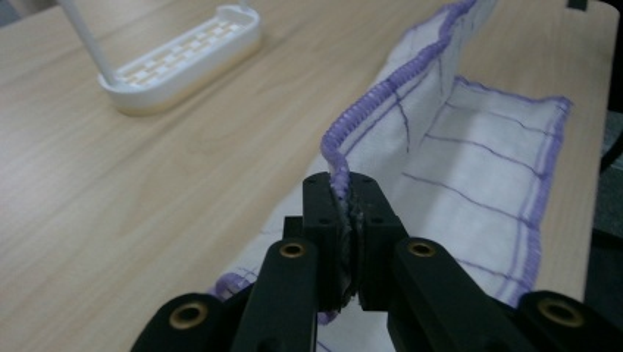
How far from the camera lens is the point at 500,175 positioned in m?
0.22

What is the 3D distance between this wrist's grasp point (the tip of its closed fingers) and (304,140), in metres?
0.14

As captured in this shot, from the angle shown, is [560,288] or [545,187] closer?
[560,288]

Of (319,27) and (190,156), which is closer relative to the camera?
(190,156)

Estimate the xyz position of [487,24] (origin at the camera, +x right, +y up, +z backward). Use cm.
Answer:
(19.8, 17.2, -35.8)

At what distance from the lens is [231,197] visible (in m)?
0.21

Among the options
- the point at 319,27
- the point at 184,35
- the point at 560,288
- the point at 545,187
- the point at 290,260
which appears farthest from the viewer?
the point at 319,27

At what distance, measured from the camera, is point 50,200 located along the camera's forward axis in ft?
0.70

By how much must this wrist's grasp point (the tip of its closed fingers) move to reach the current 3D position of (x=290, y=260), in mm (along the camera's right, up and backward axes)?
(-14, -9, 50)

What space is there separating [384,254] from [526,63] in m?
0.33

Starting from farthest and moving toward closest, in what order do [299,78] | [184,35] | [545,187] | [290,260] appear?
1. [184,35]
2. [299,78]
3. [545,187]
4. [290,260]

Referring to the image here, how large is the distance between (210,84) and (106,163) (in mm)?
112

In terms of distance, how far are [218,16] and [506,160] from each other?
310 millimetres

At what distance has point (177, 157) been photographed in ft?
0.78

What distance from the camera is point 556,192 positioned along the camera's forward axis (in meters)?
0.21

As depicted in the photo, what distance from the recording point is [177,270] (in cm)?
18.3

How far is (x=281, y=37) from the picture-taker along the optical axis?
0.34 meters

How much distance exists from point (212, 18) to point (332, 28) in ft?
0.47

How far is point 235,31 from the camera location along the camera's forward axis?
32.9 cm

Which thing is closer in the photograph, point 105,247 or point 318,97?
point 105,247

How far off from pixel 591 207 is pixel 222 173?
247mm

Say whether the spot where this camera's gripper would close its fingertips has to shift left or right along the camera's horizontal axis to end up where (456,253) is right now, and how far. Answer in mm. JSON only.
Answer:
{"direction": "right", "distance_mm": 75}

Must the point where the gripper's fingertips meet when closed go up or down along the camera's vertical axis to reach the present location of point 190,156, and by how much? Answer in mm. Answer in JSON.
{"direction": "up", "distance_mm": 22}

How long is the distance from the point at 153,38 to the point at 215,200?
241mm

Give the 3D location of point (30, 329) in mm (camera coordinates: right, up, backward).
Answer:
(-145, -79, -164)

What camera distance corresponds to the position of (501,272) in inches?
7.07

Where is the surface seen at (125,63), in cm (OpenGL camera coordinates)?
(-18.6, 11.3, -31.7)
